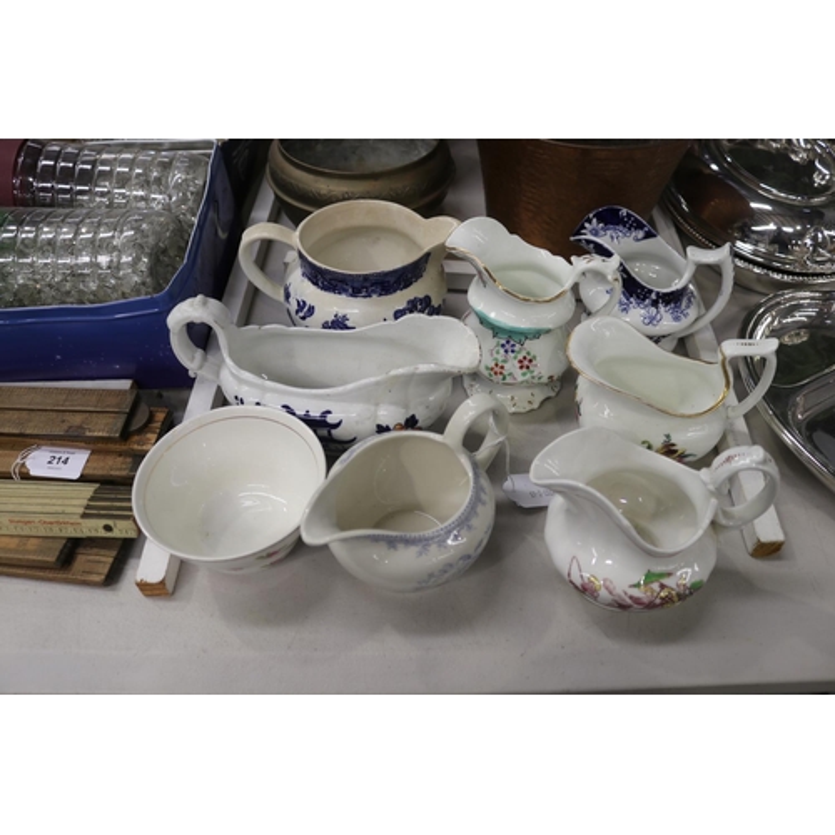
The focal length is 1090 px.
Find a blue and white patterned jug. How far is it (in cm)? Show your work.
Location: (356, 264)
Edges: (242, 269), (443, 258)
Size in the image = √((443 - 242)² + (269 - 258)²) = 201 px
Physical size ≈ 14.2 cm
Distance from the camera = focal length · physical size / size in the image = 1090 · 14.2 / 201 = 77.0 cm
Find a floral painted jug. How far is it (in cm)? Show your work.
Location: (521, 309)
Edges: (518, 236), (528, 409)
Size in the image = √((528 - 518)² + (409 - 236)²) = 173 px
Physical size ≈ 12.0 cm
Distance from the camera = focal length · physical size / size in the image = 1090 · 12.0 / 173 = 75.6 cm
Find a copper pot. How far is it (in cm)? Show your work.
Location: (571, 182)
Edges: (485, 196), (677, 164)
Size in the image = √((677 - 485)² + (196 - 164)²) = 195 px
Physical size ≈ 14.6 cm
Distance from the camera = focal length · physical size / size in the image = 1090 · 14.6 / 195 = 81.6 cm
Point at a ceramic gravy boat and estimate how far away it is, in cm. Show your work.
Location: (331, 369)
Edges: (174, 353), (471, 369)
Size in the image = √((471 - 174)² + (369 - 353)²) = 297 px
Physical size ≈ 19.7 cm
Distance from the camera = focal length · physical size / size in the image = 1090 · 19.7 / 297 = 72.3 cm
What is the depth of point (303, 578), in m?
0.709
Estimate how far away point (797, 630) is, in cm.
68.8
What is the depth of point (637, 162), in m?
0.789
